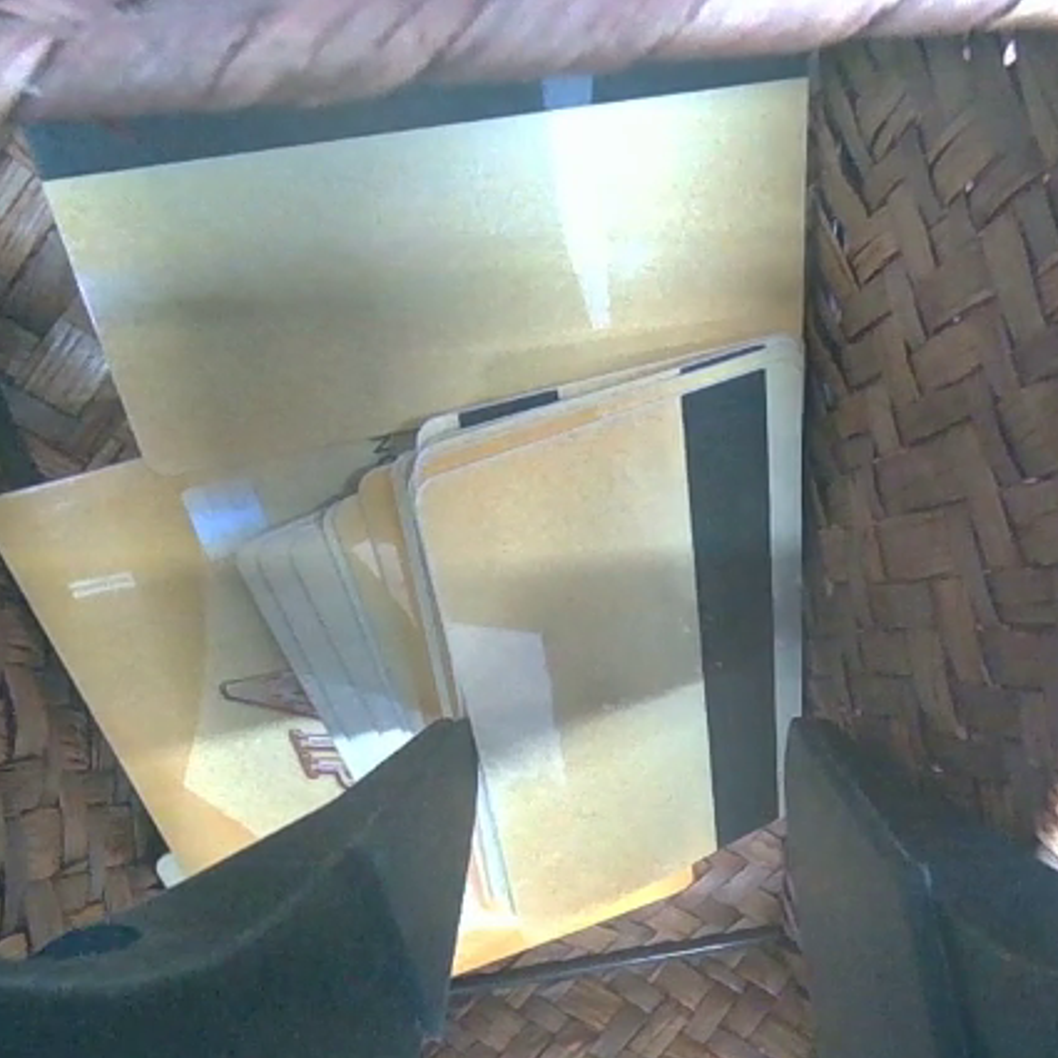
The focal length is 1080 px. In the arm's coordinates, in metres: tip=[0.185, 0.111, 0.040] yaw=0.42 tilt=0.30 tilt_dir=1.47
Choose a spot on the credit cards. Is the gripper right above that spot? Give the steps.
Credit cards: pixel (583, 643)
Going straight down, the gripper lands at: (582, 703)
Error right in the picture ≈ 0.001 m
Error up in the picture ≈ 0.010 m
Picture right, in the arm's axes = (cos(yaw), sin(yaw)) = (cos(0.42), sin(0.42)) = (0.913, 0.408)
Picture up, in the arm's axes = (-sin(yaw), cos(yaw)) = (-0.408, 0.913)
Move = error right × picture right + error up × picture up = 0.001 × (0.913, 0.408) + 0.010 × (-0.408, 0.913) = (-0.003, 0.010) m
Goal = tip + move = (0.185, 0.111) + (-0.003, 0.010) = (0.182, 0.121) m
Length of the move = √((-0.003)² + 0.010²) = 0.010 m
Lined up (within 0.02 m)? 0.010 < 0.02, so yes
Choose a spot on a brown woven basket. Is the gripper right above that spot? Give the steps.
Brown woven basket: pixel (982, 369)
Going straight down, the gripper lands at: (582, 703)
Error right in the picture ≈ 0.036 m
Error up in the picture ≈ 0.061 m
Picture right, in the arm's axes = (cos(yaw), sin(yaw)) = (cos(0.42), sin(0.42)) = (0.913, 0.408)
Picture up, in the arm's axes = (-sin(yaw), cos(yaw)) = (-0.408, 0.913)
Move = error right × picture right + error up × picture up = 0.036 × (0.913, 0.408) + 0.061 × (-0.408, 0.913) = (0.008, 0.070) m
Goal = tip + move = (0.185, 0.111) + (0.008, 0.070) = (0.193, 0.181) m
Length of the move = √(0.008² + 0.070²) = 0.070 m
Lined up (within 0.02 m)? 0.070 ≥ 0.02, so no
